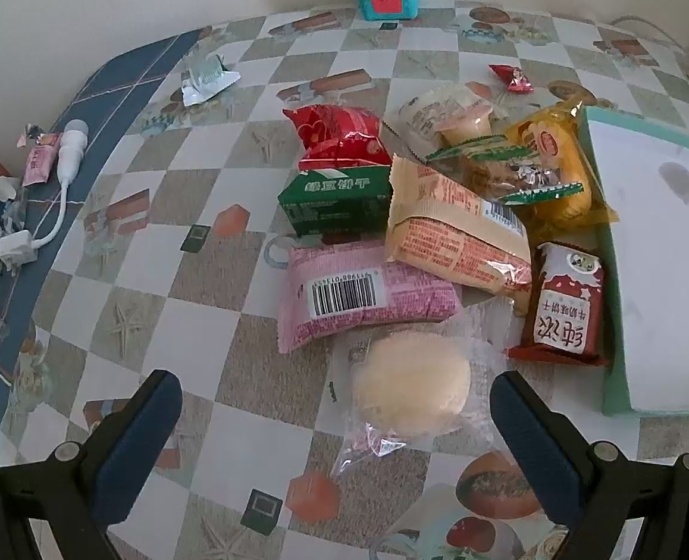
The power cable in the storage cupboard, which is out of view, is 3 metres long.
> Let me know the depth of the red bag at (341, 136). Give it in millimetres. Format: JSON
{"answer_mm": 232}
> Based on this photo, what's the distance between the small red candy at (513, 77) and the dark red pack at (566, 307) in millimetres? Format: JSON
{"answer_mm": 220}
> Between the yellow pack at (561, 170) and the beige pack at (457, 231), what's the distance in millimetres? Format: JSON
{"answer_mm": 84}
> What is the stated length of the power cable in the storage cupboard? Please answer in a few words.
3 metres
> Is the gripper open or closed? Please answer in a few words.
The gripper is open.
> So how far away from us is the spot at (350, 520) in this picture in millimetres? Format: JSON
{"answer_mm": 167}
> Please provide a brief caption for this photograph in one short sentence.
Assorted packaged snacks lie on a checkered surface in front of a black gripper.
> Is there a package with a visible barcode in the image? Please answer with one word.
Yes
